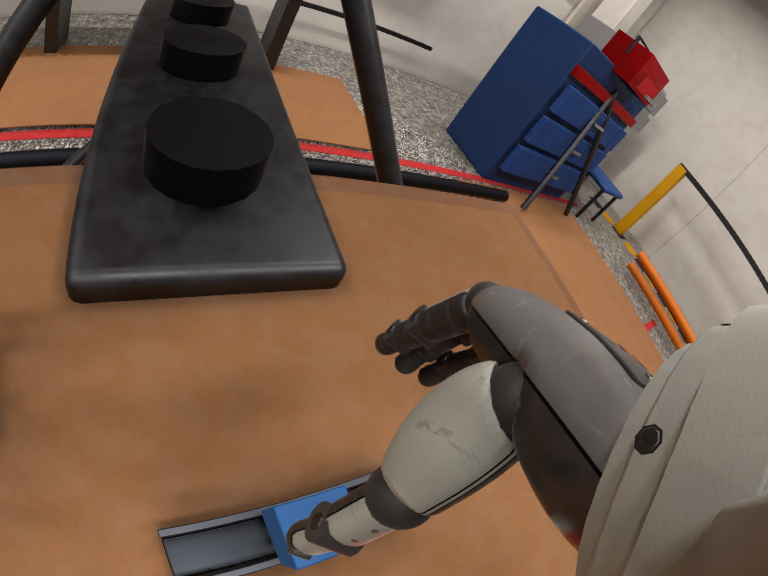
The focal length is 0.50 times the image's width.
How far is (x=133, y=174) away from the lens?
40.7cm

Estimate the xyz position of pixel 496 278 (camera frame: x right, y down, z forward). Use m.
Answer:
(0.220, -0.019, 0.723)

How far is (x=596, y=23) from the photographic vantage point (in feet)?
10.225

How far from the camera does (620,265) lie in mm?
3827

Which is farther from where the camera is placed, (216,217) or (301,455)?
(216,217)

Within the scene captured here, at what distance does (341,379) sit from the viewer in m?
0.437

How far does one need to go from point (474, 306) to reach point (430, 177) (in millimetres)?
2382

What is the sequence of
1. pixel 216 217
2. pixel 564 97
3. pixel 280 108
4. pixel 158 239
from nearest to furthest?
pixel 158 239
pixel 216 217
pixel 280 108
pixel 564 97

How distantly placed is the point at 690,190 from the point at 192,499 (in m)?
6.272

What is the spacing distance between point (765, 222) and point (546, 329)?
6106 millimetres

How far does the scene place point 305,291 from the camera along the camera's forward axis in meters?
0.487

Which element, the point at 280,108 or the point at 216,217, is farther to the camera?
the point at 280,108

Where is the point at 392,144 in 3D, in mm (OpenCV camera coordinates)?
(22, -372, 941)

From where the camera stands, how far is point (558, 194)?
3.816 metres

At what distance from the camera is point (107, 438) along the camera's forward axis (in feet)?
0.886

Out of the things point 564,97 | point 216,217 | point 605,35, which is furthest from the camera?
point 605,35

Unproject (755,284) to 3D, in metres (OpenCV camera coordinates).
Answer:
(5.086, -0.048, 3.444)

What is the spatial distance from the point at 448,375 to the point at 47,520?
14.29 inches

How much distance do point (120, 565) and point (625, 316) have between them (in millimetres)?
3707

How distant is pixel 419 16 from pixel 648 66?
8.094 feet

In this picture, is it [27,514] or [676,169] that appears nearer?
[27,514]

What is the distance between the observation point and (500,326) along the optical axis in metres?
0.088

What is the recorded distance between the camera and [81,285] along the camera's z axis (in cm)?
30.8
